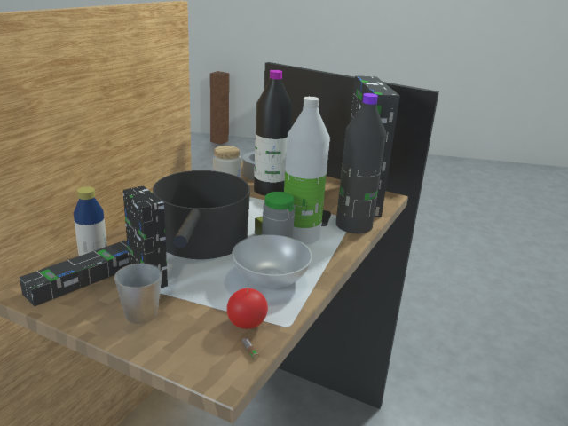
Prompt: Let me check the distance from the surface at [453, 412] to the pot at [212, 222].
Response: About 131.5 centimetres.

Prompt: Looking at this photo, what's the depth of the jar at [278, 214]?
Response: 107.8 centimetres, roughly.

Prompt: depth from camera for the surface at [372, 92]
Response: The depth is 119.8 centimetres.

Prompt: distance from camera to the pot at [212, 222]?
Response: About 106.1 centimetres.

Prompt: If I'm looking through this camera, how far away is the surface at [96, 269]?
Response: It's 99.4 centimetres away.

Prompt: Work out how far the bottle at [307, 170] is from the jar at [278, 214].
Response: My estimate is 10.9 centimetres.

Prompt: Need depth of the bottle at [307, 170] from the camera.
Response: Roughly 109.7 centimetres.

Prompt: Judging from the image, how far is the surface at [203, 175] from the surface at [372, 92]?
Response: My estimate is 42.2 centimetres.

